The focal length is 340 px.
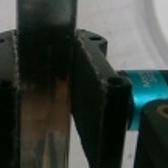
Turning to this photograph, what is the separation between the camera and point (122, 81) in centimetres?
7.6

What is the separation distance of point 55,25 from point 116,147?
1.20 inches

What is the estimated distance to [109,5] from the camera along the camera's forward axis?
0.881 ft

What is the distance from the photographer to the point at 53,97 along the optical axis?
88 millimetres

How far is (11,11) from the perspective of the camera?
0.25 m

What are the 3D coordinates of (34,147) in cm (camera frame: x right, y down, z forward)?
(-1.3, 1.7, 9.2)

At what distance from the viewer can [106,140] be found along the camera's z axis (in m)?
0.08

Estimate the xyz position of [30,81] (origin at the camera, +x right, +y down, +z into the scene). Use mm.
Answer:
(-14, -1, 86)

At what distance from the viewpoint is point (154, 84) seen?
81 mm

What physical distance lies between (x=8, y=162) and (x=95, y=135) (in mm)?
21

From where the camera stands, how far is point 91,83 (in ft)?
0.26

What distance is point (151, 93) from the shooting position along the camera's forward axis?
7.9 centimetres
